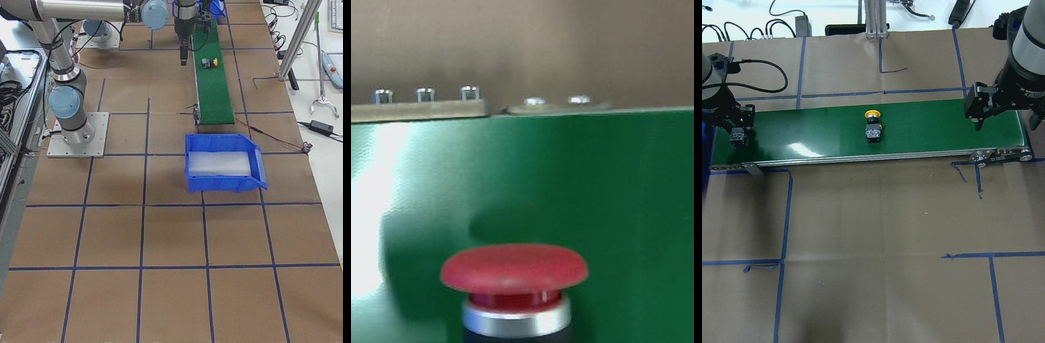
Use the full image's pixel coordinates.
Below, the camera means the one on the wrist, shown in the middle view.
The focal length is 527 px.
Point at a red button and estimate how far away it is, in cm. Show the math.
Pixel: (512, 273)
Edges: (441, 277), (585, 277)
Size in the image = 585 - 441 = 144 px
Real size ≈ 4.0 cm
Depth = focal length · real size / size in the image = 527 · 4.0 / 144 = 14.6 cm
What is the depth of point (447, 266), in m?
0.15
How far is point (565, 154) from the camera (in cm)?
17.0
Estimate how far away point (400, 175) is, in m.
0.17
